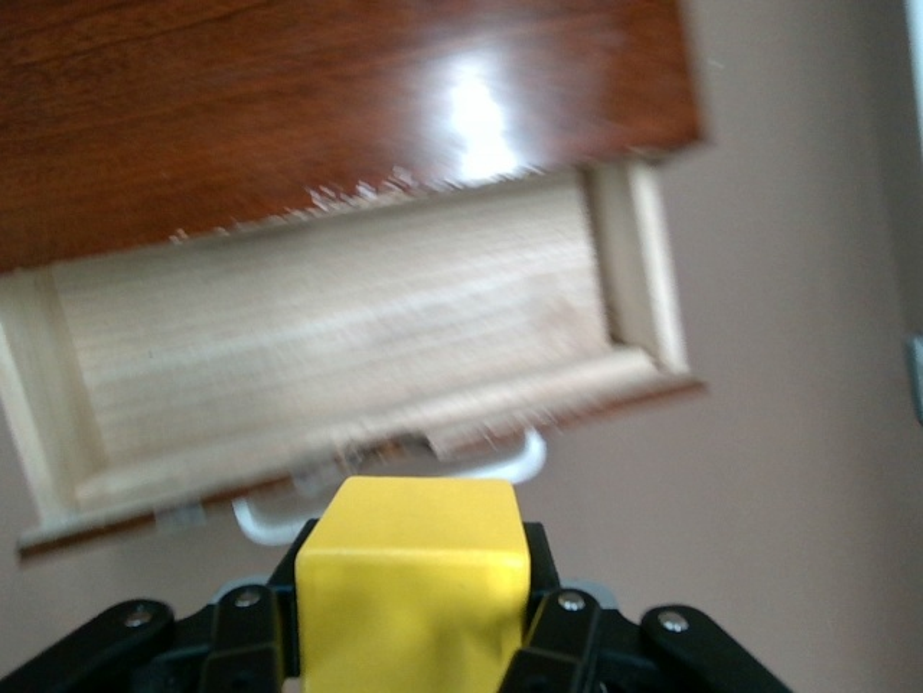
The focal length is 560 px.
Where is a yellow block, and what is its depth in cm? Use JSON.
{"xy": [411, 569], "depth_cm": 12.3}
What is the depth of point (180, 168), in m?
0.22
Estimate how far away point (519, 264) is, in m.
0.33
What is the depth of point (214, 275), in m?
0.30
